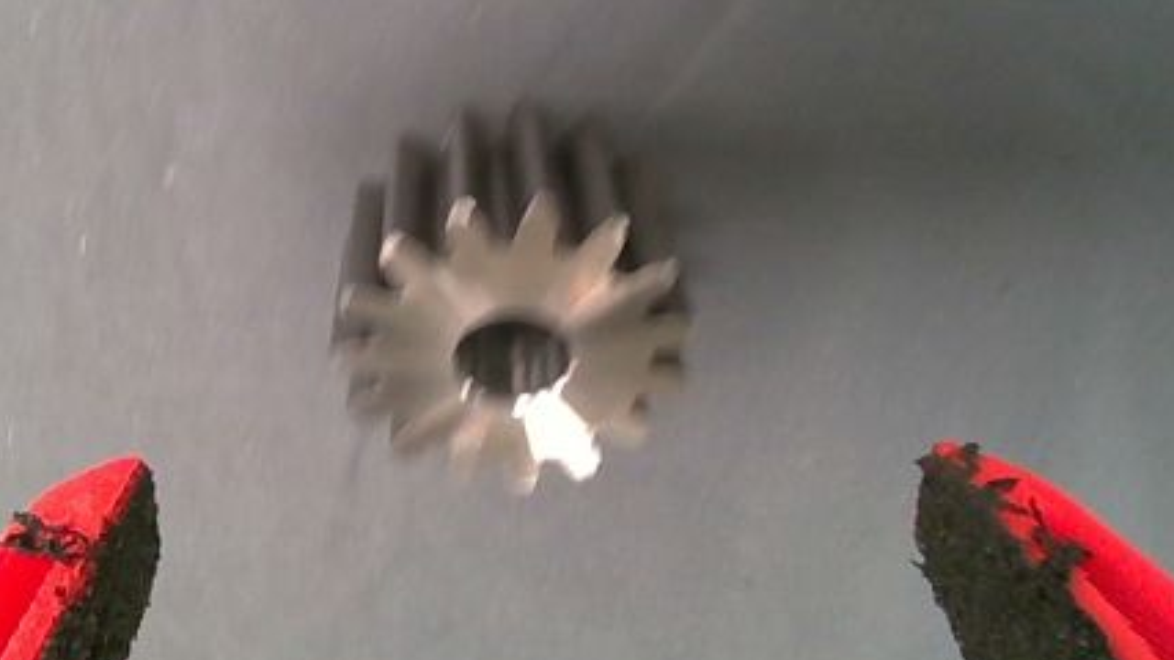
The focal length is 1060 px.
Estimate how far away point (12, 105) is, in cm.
15.8
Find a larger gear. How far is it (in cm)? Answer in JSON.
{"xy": [512, 303], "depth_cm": 14.1}
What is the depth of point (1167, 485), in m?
0.20
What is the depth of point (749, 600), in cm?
21.7
